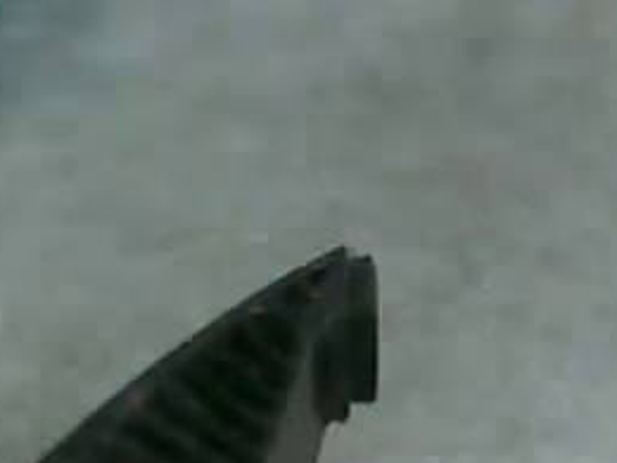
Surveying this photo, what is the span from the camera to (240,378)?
112mm

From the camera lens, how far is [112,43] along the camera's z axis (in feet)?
0.831

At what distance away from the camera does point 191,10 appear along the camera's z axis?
26.0 centimetres

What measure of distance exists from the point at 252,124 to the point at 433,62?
5.4 centimetres

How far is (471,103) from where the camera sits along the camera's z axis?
11.37 inches

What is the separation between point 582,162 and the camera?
0.993ft

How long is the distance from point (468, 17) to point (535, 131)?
37 mm

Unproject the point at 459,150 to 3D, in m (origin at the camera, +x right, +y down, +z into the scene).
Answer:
(0.040, -0.022, 0.287)

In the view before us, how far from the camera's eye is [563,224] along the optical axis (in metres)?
0.300

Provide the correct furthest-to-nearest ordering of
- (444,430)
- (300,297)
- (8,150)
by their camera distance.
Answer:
(444,430)
(8,150)
(300,297)

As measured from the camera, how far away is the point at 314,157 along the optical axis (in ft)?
0.891

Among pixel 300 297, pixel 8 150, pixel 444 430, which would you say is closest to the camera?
pixel 300 297

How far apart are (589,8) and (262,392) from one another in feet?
0.745

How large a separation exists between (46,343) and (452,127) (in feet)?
0.376

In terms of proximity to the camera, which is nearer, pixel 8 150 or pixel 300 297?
pixel 300 297

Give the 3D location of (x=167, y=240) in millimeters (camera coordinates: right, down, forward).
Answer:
(-32, 2, 258)

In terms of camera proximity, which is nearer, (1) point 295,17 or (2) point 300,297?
(2) point 300,297

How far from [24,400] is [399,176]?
0.103m

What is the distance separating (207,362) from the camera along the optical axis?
114 millimetres

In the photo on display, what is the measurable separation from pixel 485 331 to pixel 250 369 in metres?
0.185

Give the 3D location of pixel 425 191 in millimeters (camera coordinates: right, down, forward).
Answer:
(31, -10, 283)

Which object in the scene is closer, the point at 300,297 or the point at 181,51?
the point at 300,297

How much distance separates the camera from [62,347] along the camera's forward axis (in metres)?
0.250
